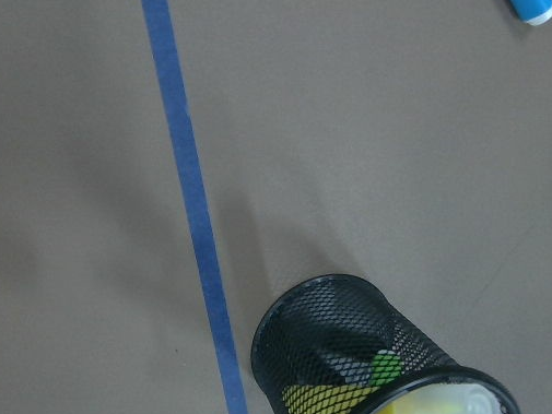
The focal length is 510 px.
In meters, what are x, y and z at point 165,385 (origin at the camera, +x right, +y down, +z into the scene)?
(-0.055, 0.089, 0.250)

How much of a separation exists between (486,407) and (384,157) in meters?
0.124

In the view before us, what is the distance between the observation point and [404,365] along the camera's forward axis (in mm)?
195

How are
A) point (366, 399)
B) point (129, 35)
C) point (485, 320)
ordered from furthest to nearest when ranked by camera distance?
1. point (485, 320)
2. point (129, 35)
3. point (366, 399)

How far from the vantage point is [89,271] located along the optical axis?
22.4cm

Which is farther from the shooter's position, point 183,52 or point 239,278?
point 239,278

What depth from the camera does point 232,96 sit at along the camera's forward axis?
0.730ft

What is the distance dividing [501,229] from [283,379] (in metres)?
0.155

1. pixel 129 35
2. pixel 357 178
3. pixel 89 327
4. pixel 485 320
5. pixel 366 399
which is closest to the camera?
pixel 366 399

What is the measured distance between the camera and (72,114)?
20.6cm

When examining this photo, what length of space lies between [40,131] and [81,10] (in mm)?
50

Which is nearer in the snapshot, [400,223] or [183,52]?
[183,52]

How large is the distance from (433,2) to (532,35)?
6.2cm

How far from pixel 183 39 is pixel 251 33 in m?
0.029

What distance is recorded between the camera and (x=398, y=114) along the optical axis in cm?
24.9

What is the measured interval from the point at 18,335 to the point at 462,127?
0.770 ft

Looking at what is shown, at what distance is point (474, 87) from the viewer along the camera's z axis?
258 millimetres

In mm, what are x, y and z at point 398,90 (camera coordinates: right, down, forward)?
(59, -56, 245)

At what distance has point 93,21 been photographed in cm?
19.9

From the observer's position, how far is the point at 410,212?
0.266 metres

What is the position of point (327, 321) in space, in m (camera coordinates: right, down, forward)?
(0.023, 0.052, 0.230)

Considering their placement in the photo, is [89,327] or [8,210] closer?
[8,210]

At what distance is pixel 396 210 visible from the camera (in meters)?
0.263
